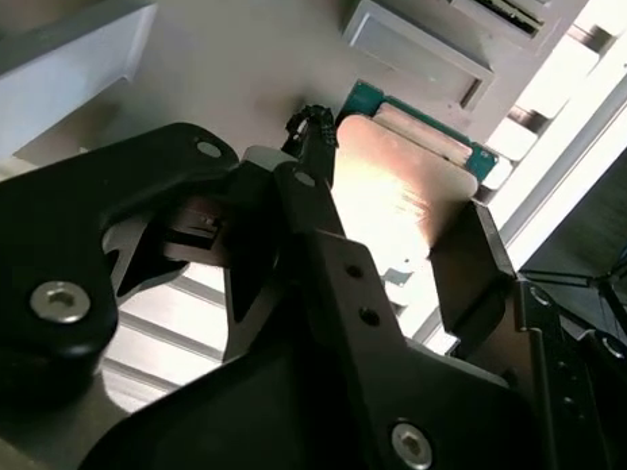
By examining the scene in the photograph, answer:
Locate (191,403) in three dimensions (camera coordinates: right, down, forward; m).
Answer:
(-0.015, 0.021, 0.068)

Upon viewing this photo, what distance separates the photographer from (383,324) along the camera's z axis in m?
0.082

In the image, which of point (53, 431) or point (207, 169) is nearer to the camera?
point (53, 431)

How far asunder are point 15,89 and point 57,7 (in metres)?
0.091

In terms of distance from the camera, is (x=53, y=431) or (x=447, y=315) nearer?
(x=53, y=431)

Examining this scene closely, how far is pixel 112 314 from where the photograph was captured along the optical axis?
0.235 ft

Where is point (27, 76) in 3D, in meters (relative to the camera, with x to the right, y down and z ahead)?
(-0.073, -0.041, 0.140)

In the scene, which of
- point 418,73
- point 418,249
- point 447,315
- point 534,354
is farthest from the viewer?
point 418,73

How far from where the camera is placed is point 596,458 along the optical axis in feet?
0.249

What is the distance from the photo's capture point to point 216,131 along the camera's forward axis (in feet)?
0.755

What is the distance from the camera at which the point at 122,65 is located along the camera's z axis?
8.19 inches

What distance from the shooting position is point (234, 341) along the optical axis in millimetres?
106

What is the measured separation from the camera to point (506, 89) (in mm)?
207

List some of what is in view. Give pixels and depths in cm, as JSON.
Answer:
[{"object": "cpu", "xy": [400, 183], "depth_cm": 14.9}]

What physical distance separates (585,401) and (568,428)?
0.010 metres

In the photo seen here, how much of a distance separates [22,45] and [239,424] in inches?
4.90

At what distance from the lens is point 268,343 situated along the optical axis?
83 mm
